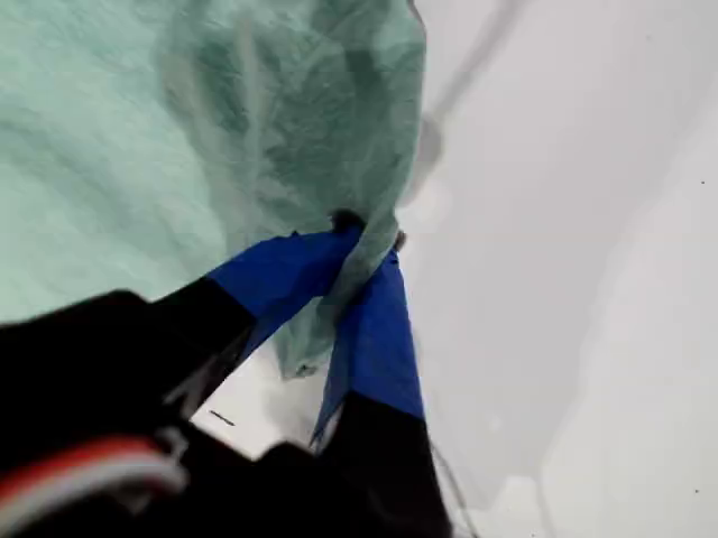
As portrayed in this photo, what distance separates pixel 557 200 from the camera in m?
0.224

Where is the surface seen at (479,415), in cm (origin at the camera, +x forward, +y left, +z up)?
(29.0, -6.6, -7.7)

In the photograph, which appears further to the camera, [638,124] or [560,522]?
[560,522]

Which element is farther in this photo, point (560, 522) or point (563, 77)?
point (560, 522)

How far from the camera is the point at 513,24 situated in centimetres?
19.4

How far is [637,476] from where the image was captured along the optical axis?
293mm

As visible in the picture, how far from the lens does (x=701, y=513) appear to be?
0.979 feet

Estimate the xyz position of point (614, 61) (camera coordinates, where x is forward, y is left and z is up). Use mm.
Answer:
(196, -91, 74)

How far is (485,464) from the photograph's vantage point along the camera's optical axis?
1.008 feet

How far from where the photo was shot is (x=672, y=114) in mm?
201

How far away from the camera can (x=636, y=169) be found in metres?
0.213

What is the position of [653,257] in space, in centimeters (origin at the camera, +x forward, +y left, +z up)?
(23.0, -12.4, 0.5)

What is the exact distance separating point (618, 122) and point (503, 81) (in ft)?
0.150

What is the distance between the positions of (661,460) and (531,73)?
0.692 feet

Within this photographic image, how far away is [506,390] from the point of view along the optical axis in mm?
280

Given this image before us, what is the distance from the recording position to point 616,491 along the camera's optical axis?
11.85 inches

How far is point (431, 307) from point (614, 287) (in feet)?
0.260

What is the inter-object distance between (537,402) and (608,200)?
11.3 cm

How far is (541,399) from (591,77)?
0.157 m

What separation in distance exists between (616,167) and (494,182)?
0.046m
